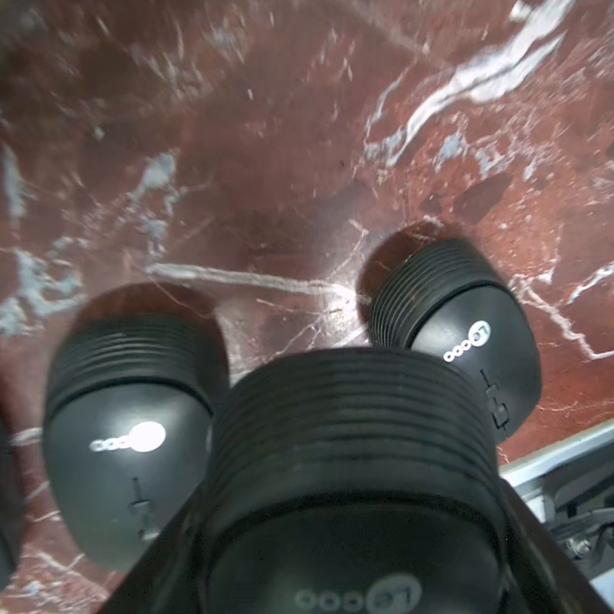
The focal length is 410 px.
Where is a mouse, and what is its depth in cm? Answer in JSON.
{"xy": [137, 371], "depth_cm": 12.9}
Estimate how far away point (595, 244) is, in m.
0.200
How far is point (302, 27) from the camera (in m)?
0.146
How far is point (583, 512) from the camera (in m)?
0.222
